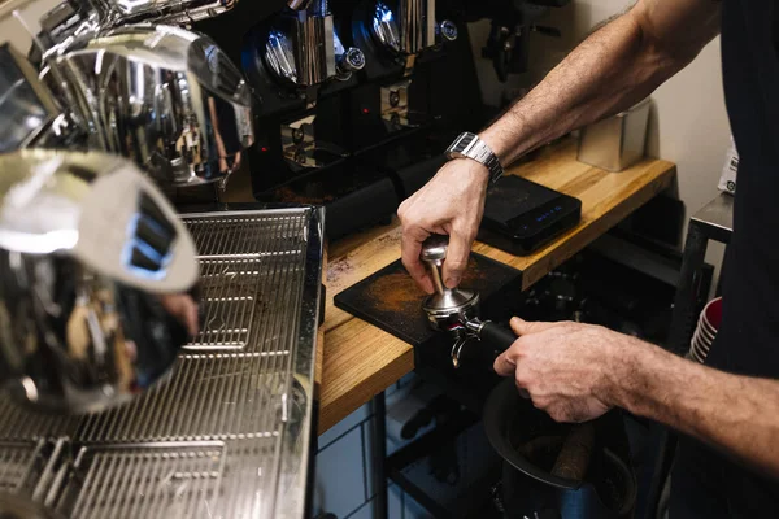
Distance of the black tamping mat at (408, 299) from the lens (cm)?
121.3 centimetres.
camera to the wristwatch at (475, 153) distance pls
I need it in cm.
117.6 centimetres.
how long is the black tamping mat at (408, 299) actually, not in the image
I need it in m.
0.208 metres.
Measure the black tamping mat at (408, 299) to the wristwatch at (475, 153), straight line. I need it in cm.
17.6 centimetres.
